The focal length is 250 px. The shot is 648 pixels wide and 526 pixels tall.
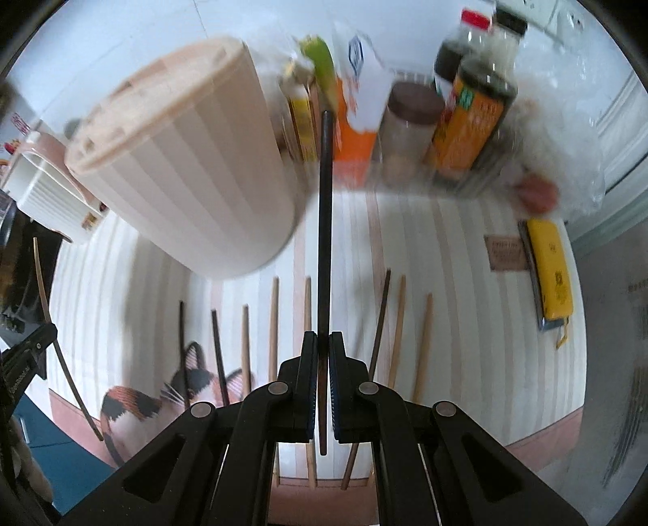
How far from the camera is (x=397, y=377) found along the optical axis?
23.7 centimetres

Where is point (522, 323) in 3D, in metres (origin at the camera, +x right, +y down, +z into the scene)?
(0.254, 0.063, 0.244)

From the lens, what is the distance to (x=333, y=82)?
229mm

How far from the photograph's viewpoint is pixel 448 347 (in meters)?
0.244

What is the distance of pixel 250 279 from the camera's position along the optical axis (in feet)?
0.906

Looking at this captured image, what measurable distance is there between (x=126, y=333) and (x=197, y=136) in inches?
11.76

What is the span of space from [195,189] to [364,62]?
0.542 ft

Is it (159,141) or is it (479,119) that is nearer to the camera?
(159,141)

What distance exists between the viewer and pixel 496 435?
0.661 ft

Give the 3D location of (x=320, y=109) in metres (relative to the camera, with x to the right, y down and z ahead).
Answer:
(-0.004, -0.180, 0.230)

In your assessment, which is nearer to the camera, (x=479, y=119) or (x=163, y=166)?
(x=163, y=166)

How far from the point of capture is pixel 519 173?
0.755ft

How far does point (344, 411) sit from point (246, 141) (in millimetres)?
165

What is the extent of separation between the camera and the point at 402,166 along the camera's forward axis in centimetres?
25.7

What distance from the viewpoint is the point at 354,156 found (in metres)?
0.240

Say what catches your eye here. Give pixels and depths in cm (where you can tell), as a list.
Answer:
- yellow case [553, 275]
- striped mat [466, 324]: 25.0 cm
- tall cream ribbed container [190, 162]: 12.1 cm
- dark chopstick [325, 227]

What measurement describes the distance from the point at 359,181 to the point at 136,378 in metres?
0.386

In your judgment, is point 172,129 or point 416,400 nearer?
point 172,129
